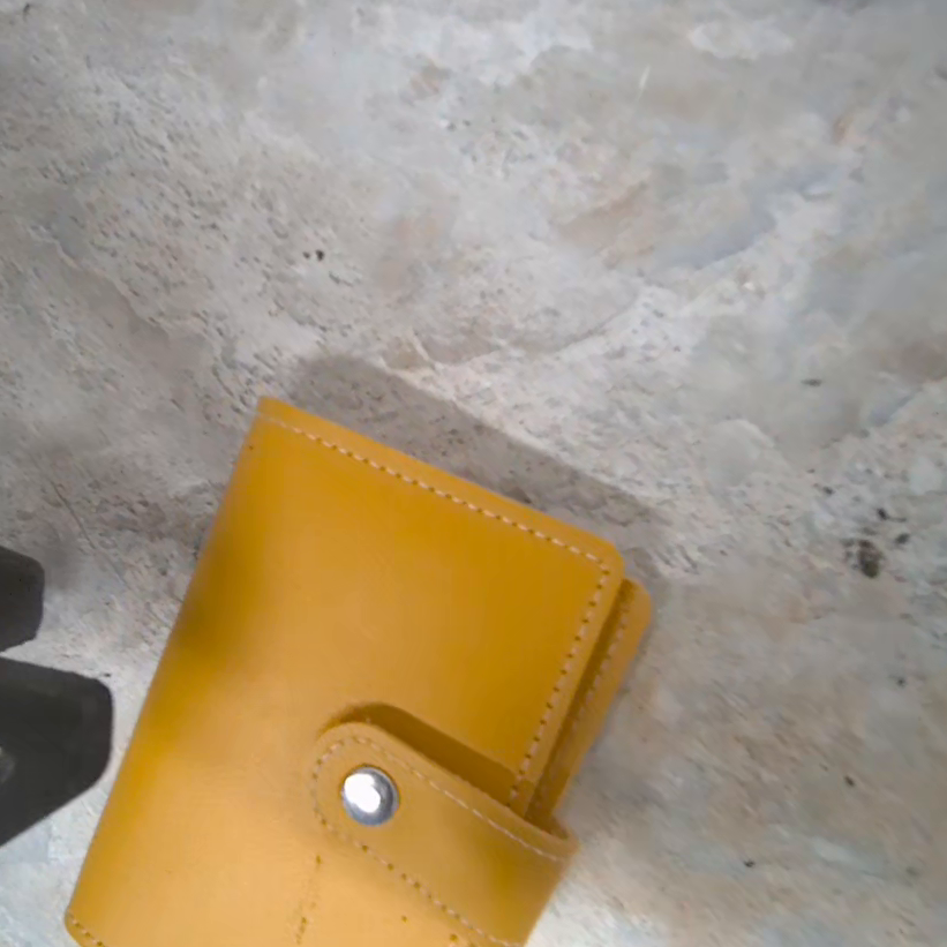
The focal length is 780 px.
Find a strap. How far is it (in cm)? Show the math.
Pixel: (458, 847)
Edges: (310, 771), (547, 901)
Apparent size = √((547 − 310)² + (901 − 771)²) = 270 px
Real size ≈ 4.5 cm
Distance from the camera = focal length × real size / apparent size = 780 × 4.5 / 270 = 13.0 cm
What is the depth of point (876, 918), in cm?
13.4
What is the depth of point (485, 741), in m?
0.13
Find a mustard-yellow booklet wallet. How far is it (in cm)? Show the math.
Pixel: (404, 640)
Edges: (152, 683), (569, 859)
Apparent size = √((569 − 152)² + (859 − 683)²) = 453 px
Real size ≈ 8.1 cm
Distance from the camera = focal length × real size / apparent size = 780 × 8.1 / 453 = 13.9 cm
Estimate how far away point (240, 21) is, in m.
0.17
